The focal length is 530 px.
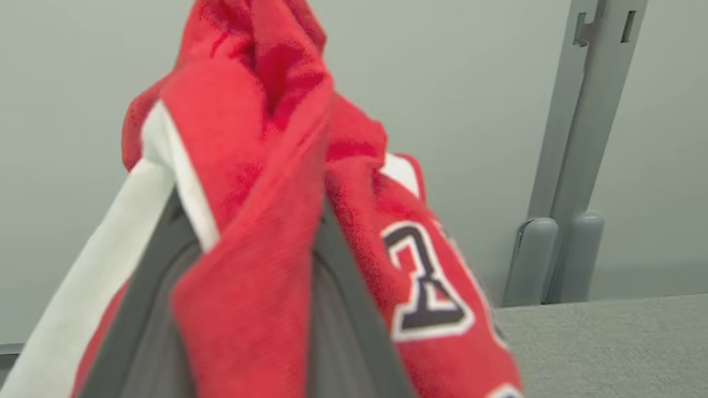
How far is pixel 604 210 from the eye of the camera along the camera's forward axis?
0.712m

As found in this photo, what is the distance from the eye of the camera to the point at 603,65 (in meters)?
0.597

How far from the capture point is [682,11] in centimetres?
57.6

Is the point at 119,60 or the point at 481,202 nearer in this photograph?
the point at 119,60

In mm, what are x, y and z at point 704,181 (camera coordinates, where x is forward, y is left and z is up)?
(708, -400, 25)

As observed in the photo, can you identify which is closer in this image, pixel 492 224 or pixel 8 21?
pixel 8 21

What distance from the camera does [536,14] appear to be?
546 millimetres

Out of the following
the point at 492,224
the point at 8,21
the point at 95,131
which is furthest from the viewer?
the point at 492,224

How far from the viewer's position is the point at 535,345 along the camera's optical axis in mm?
429

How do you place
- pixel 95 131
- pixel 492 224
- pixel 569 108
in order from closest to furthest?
pixel 95 131, pixel 569 108, pixel 492 224

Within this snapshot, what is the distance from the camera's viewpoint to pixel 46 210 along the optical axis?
1.873 ft

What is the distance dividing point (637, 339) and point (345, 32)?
340 millimetres

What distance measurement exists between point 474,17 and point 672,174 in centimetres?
32.4

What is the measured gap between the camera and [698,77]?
624mm

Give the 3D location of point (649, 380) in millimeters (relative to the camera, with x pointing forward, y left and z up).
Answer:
(409, -188, -116)

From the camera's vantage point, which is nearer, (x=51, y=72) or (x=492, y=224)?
(x=51, y=72)

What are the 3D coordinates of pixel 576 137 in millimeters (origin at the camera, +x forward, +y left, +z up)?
(644, -241, 71)

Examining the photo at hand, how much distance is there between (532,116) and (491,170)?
0.074m

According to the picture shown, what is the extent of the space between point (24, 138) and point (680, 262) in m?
0.820

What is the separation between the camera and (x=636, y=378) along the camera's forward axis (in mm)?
411

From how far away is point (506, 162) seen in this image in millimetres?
644

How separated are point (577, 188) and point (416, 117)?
22.4cm

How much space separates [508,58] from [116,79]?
15.92 inches
